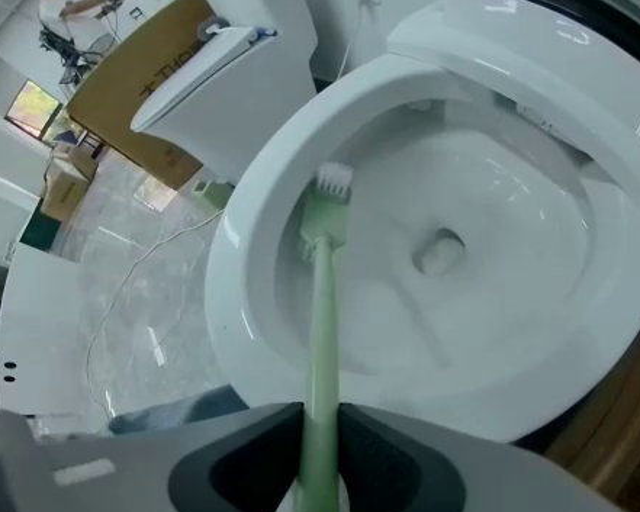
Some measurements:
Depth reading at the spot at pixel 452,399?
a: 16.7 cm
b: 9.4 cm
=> b
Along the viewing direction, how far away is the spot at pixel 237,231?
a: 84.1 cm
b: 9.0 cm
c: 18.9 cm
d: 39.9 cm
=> c
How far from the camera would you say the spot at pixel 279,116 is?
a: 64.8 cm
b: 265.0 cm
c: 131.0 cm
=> a
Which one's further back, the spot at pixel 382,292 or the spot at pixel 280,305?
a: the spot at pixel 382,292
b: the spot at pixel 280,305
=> a
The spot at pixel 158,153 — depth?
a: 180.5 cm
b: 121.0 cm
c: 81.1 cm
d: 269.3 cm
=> c
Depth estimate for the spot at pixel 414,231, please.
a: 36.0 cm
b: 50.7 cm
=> a
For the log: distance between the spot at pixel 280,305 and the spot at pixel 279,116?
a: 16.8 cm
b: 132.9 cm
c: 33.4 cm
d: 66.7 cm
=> d
